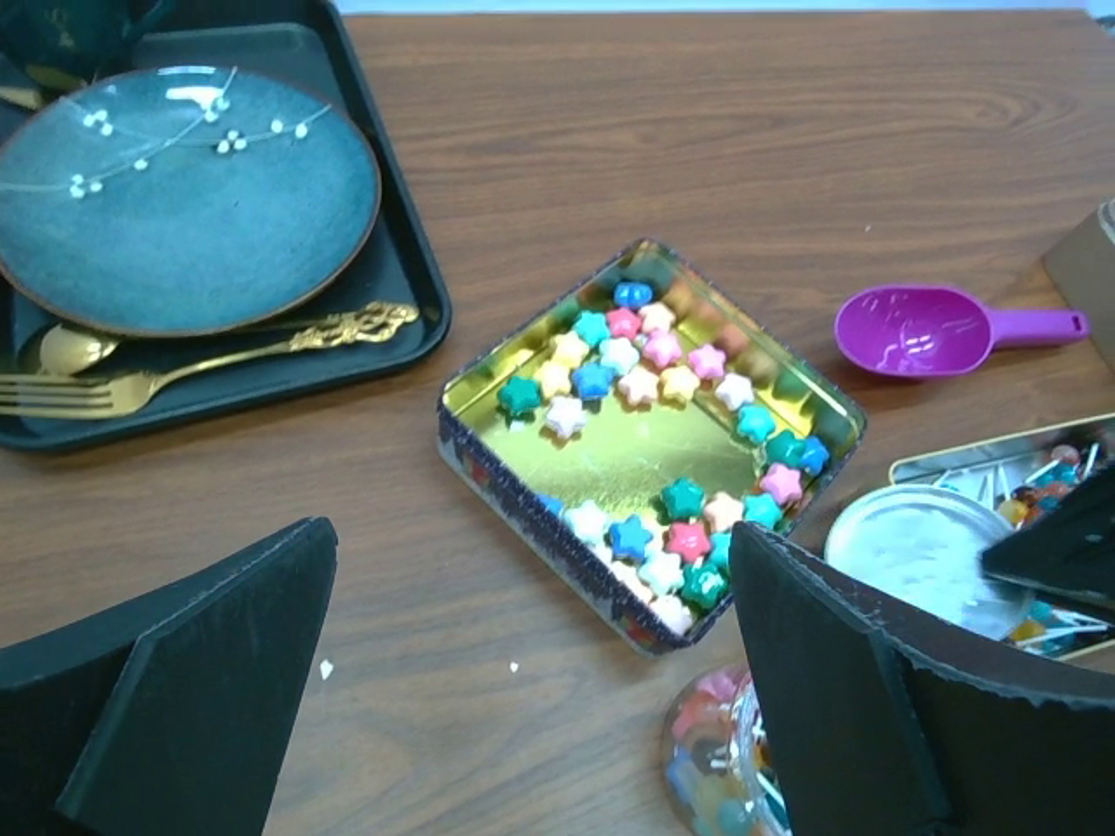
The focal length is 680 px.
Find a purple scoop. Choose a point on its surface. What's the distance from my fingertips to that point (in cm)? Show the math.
Where the fingertips would meet: at (531, 536), depth ≈ 14.8 cm
Purple scoop: at (896, 330), depth ≈ 44.4 cm
Ahead = object depth - fingertip depth = 44.4 - 14.8 = 29.6 cm
Right of the fingertips ≈ 22.4 cm
Down from the fingertips ≈ -8.6 cm
Straight-line distance = √(ahead² + right² + down²) = √(29.6² + 22.4² + (-8.6)²) = 38.1 cm
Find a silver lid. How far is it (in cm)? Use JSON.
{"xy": [912, 540], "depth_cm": 33.7}
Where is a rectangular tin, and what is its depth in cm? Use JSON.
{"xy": [629, 453], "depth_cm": 38.6}
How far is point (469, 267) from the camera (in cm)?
43.4
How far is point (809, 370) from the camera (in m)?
0.374
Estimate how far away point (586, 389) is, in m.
0.384
